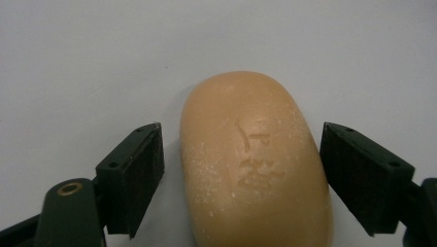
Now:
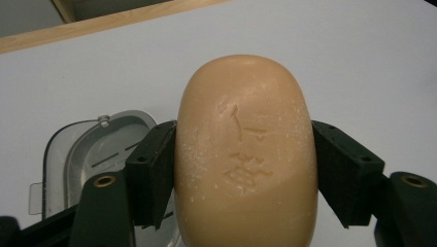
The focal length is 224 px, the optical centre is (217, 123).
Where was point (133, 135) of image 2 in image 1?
out of view
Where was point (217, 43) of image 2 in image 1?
out of view
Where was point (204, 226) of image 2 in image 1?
moved
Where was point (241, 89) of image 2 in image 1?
moved
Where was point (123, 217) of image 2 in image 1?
on the gripper
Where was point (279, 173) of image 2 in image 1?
moved
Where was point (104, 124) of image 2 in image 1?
out of view
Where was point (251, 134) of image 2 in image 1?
moved
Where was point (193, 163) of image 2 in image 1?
moved
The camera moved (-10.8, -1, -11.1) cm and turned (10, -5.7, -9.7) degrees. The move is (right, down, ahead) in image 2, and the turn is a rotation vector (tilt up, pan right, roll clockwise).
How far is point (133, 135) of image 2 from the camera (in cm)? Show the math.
Match in image 1: out of view, so can't triangulate
Depth ≈ 18.9 cm
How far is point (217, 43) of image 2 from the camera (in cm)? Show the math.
Match in image 1: out of view, so can't triangulate
Depth ≈ 31.9 cm
